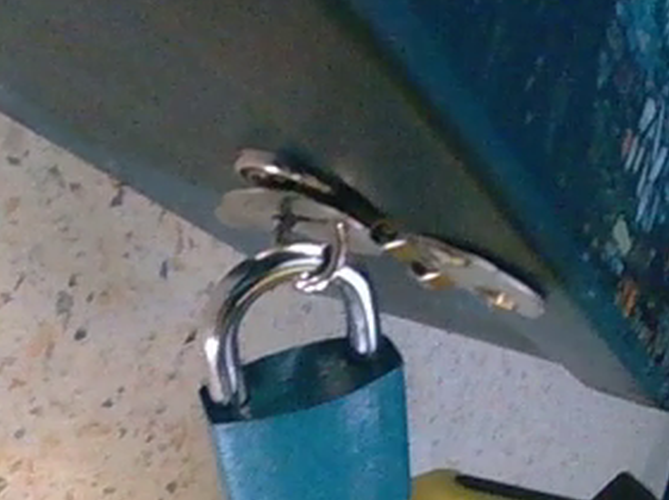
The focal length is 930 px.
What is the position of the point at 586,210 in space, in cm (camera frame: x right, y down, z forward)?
(2.4, -0.4, 8.8)

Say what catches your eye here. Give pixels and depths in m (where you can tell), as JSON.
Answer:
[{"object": "hasp", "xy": [379, 232]}, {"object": "padlock", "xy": [310, 439], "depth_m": 0.109}]

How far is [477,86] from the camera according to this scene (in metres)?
0.06

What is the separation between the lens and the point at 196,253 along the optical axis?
156 mm

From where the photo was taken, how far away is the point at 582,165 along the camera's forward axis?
8.3 cm

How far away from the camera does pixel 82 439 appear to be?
14.3 centimetres

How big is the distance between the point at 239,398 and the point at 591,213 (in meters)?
0.05

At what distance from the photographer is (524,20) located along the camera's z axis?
0.07m

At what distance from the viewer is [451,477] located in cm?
15.8

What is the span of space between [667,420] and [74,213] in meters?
0.52

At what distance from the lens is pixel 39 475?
136 millimetres

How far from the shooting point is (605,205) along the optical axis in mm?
92

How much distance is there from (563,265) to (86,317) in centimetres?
7.7

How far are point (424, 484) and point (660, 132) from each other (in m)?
0.07

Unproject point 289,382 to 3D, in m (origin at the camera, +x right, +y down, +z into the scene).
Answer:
(-0.005, 0.016, 0.111)
